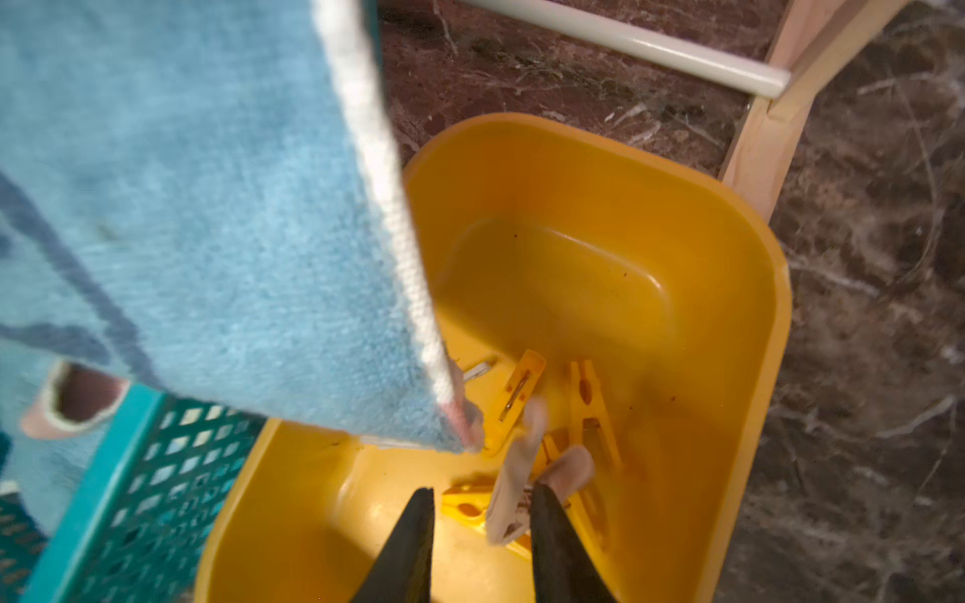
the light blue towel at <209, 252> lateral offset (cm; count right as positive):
-4.3
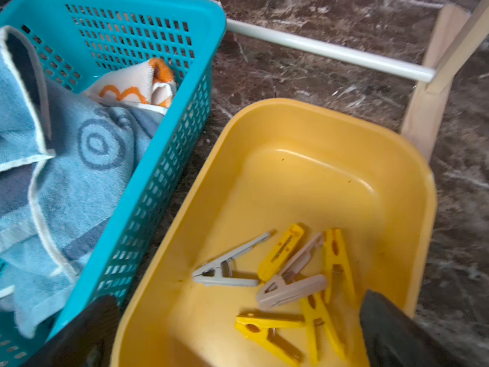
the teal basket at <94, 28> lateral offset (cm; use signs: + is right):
-16.4
